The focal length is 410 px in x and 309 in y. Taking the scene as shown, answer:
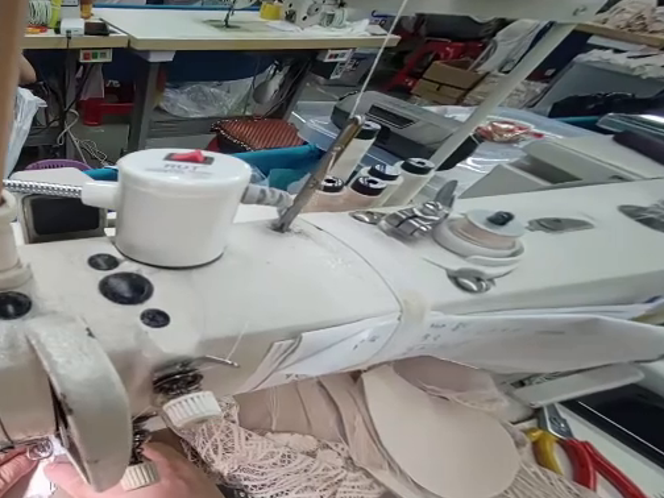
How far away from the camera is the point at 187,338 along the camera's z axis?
11.7 cm

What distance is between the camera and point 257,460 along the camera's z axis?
0.247m

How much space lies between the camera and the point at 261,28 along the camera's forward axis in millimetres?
1652

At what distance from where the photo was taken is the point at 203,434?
0.812ft

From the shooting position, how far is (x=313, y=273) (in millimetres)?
163

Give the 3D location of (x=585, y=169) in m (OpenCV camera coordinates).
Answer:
(0.143, -0.062, 0.400)

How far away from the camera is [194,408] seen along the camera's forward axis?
0.101m

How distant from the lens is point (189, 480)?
21.0 cm

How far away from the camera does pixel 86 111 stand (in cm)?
212.0

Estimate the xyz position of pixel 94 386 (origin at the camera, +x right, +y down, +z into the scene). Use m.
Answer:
(-0.038, 0.032, 0.062)

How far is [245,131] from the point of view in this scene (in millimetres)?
1619

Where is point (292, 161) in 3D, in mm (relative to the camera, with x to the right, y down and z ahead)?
(-68, -201, 819)
